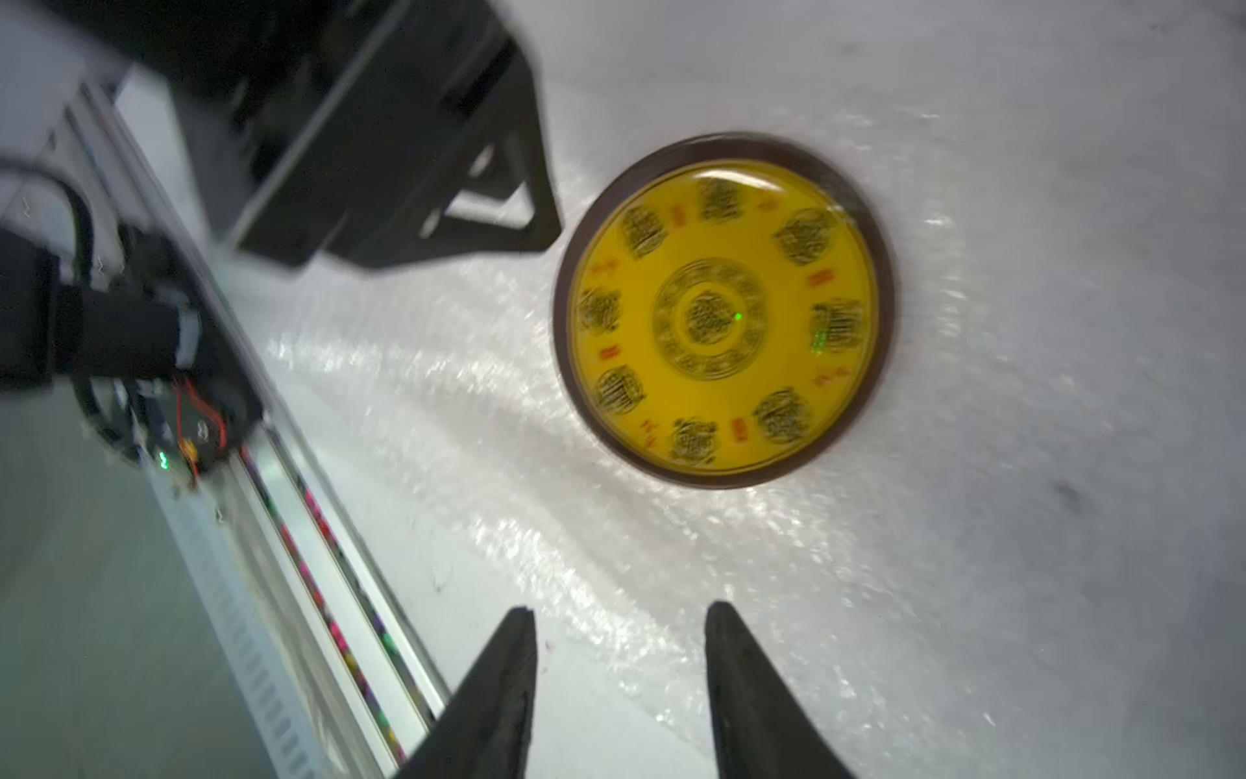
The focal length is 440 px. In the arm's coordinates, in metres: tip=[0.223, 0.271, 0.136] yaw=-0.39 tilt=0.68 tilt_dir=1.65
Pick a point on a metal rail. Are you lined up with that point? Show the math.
Metal rail: at (323, 540)
Spot straight below the gripper: (704, 535)
Gap right in the image ~ -0.252 m
Gap up in the image ~ -0.020 m
Image right, in the arm's axes = (cos(yaw), sin(yaw)) = (cos(-0.39), sin(-0.39)) = (0.925, -0.380)
Image up, in the arm's axes = (-sin(yaw), cos(yaw)) = (0.380, 0.925)
Move = gap right * image right + gap up * image up = -0.252 * (0.925, -0.380) + (-0.020) * (0.380, 0.925) = (-0.241, 0.077) m
Goal = tip + move = (0.223, 0.271) + (-0.241, 0.077) = (-0.018, 0.348) m
Length of the move = sqrt((-0.241)**2 + 0.077**2) = 0.253 m
Lined up (within 0.02 m)? 0.253 >= 0.02, so no
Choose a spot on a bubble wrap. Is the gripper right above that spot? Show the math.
Bubble wrap: at (977, 552)
Spot straight below the gripper: (704, 535)
Gap right in the image ~ 0.109 m
Gap up in the image ~ 0.001 m
Image right, in the arm's axes = (cos(yaw), sin(yaw)) = (cos(-0.39), sin(-0.39)) = (0.925, -0.380)
Image up, in the arm's axes = (-sin(yaw), cos(yaw)) = (0.380, 0.925)
Move = gap right * image right + gap up * image up = 0.109 * (0.925, -0.380) + 0.001 * (0.380, 0.925) = (0.101, -0.040) m
Goal = tip + move = (0.223, 0.271) + (0.101, -0.040) = (0.324, 0.231) m
Length of the move = sqrt(0.101**2 + (-0.040)**2) = 0.109 m
Lined up (within 0.02 m)? 0.109 >= 0.02, so no
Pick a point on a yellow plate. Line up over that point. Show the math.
Yellow plate: at (724, 311)
Spot straight below the gripper: (704, 535)
Gap right in the image ~ 0.012 m
Gap up in the image ~ 0.100 m
Image right, in the arm's axes = (cos(yaw), sin(yaw)) = (cos(-0.39), sin(-0.39)) = (0.925, -0.380)
Image up, in the arm's axes = (-sin(yaw), cos(yaw)) = (0.380, 0.925)
Move = gap right * image right + gap up * image up = 0.012 * (0.925, -0.380) + 0.100 * (0.380, 0.925) = (0.049, 0.088) m
Goal = tip + move = (0.223, 0.271) + (0.049, 0.088) = (0.272, 0.359) m
Length of the move = sqrt(0.049**2 + 0.088**2) = 0.101 m
Already lined up (within 0.02 m)? 0.101 >= 0.02, so no
